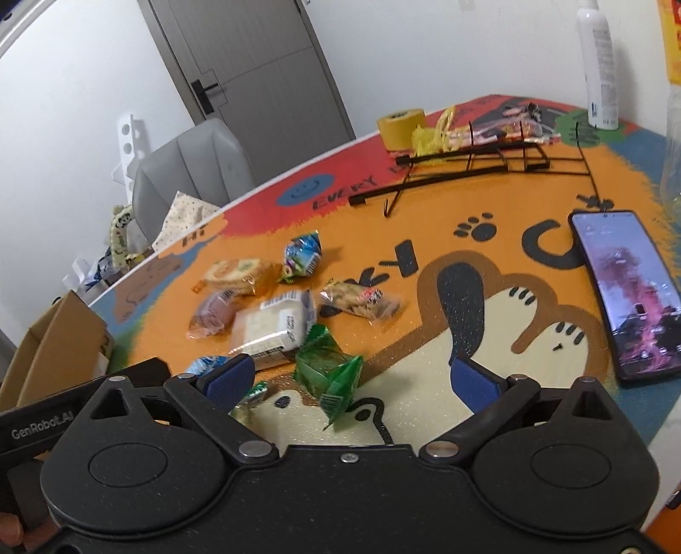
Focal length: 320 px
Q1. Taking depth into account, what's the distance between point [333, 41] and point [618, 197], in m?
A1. roughly 1.657 meters

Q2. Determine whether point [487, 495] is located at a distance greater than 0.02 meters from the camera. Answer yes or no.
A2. yes

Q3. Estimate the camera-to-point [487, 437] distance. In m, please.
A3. The depth is 0.060 meters.

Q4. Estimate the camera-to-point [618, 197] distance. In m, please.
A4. Point [618, 197] sits about 0.234 meters away.

